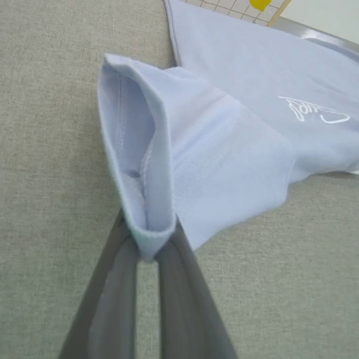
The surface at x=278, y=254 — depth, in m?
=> About 0.205 m from the camera.
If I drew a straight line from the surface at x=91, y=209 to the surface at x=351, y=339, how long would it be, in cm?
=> Best guess: 22.1 cm.
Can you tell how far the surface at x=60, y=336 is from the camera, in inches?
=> The depth is 5.1 in.
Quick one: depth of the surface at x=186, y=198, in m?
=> Somewhere near 0.133 m.
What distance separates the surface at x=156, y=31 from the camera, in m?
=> 0.257 m or so.
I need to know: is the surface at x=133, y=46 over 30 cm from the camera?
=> No
